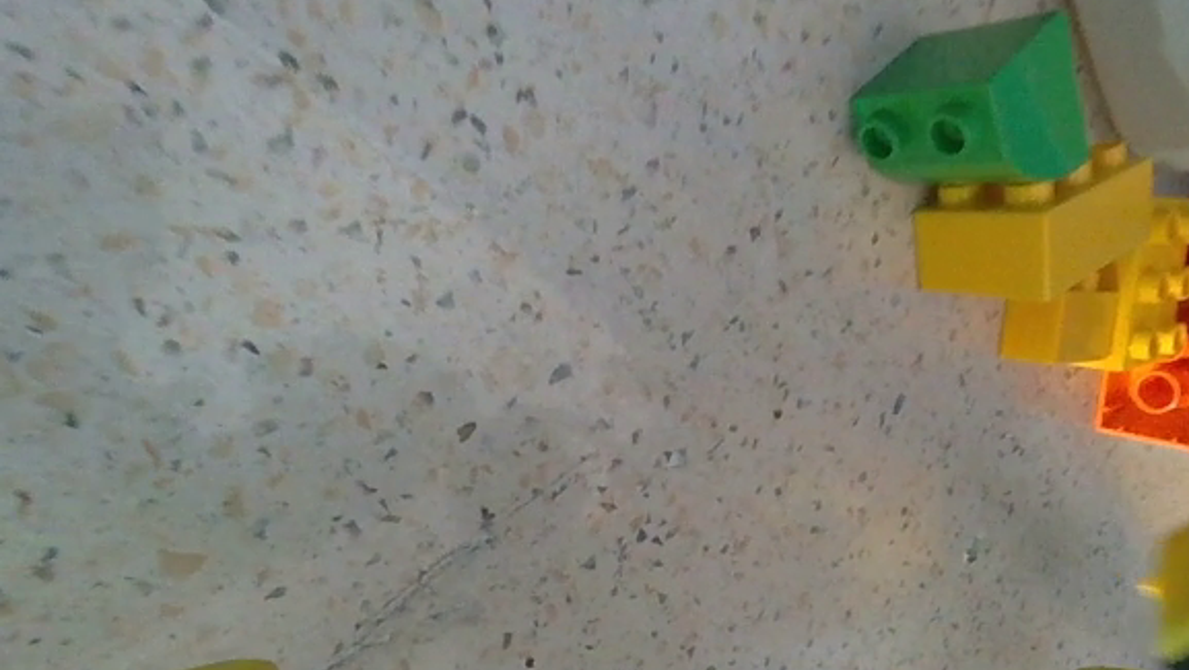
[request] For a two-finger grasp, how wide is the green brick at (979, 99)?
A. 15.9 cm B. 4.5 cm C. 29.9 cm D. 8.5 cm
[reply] B.
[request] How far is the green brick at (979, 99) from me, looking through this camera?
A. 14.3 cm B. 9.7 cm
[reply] A.
